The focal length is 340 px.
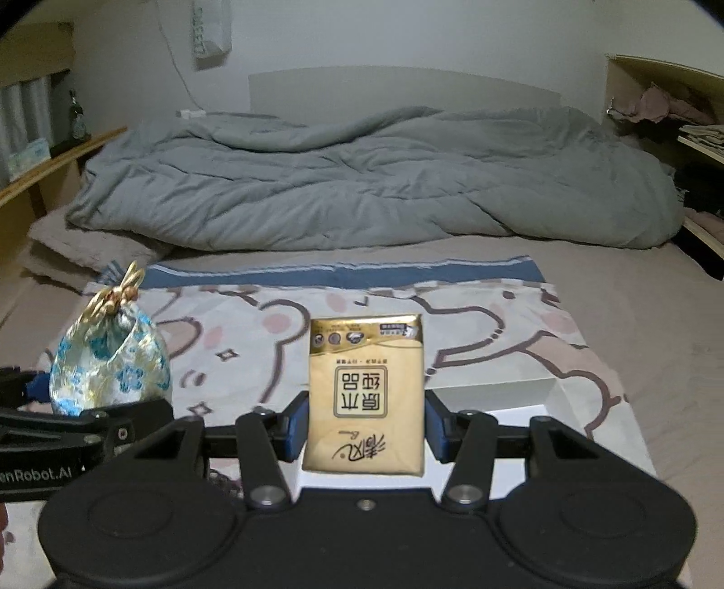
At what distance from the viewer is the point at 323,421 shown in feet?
0.406

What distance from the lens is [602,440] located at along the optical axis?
0.325m

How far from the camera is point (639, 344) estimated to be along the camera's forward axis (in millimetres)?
475

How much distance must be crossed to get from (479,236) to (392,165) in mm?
297

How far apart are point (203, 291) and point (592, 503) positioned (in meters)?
0.639

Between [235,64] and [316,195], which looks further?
[235,64]

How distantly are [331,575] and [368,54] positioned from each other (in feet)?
4.190

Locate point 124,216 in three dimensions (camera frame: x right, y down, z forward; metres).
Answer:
(-0.577, -0.230, 0.612)

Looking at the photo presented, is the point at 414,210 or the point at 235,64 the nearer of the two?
the point at 414,210

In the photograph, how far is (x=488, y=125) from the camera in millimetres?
878

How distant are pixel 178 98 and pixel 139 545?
4.701 ft

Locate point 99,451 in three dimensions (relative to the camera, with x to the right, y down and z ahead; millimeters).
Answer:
(-87, 44, 75)

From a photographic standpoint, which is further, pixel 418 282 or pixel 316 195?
pixel 316 195

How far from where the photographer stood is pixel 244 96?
3.207 feet

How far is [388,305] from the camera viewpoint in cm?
55.9

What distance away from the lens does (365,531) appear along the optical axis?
0.047 m

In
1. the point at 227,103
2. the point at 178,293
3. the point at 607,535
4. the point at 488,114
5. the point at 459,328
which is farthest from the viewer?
the point at 227,103

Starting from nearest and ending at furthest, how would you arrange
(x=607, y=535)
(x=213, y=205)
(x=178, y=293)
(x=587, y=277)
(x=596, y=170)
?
(x=607, y=535) < (x=178, y=293) < (x=587, y=277) < (x=213, y=205) < (x=596, y=170)

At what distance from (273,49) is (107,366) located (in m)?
1.230

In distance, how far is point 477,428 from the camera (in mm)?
85

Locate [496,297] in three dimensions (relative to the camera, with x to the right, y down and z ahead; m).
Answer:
(0.219, -0.028, 0.556)

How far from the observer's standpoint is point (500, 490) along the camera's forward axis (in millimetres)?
289

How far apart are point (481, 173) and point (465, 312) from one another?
43.3 cm
